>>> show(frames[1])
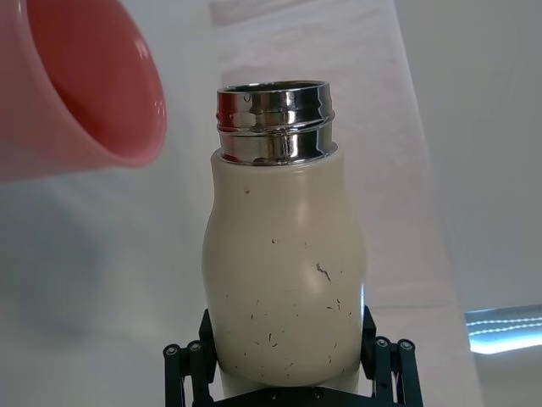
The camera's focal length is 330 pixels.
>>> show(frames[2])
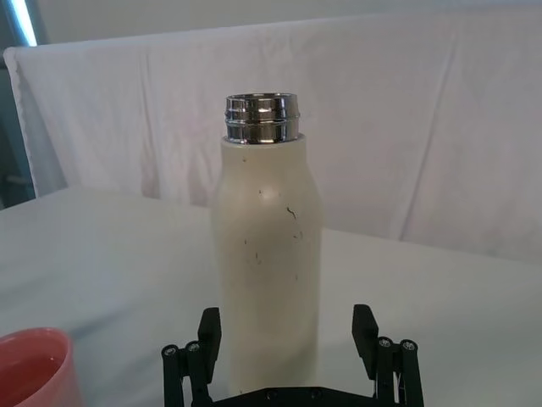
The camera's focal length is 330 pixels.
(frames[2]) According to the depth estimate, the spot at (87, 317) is thirty-five centimetres from the camera.
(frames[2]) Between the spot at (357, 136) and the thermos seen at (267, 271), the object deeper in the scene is the spot at (357, 136).
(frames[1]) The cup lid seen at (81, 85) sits fourteen centimetres from the camera.
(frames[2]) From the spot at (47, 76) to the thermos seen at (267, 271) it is eighty-three centimetres.
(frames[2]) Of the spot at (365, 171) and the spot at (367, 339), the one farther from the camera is the spot at (365, 171).
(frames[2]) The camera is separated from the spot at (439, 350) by thirty centimetres.
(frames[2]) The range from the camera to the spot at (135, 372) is twenty-eight centimetres.
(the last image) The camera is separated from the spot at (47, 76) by seventy-four centimetres.
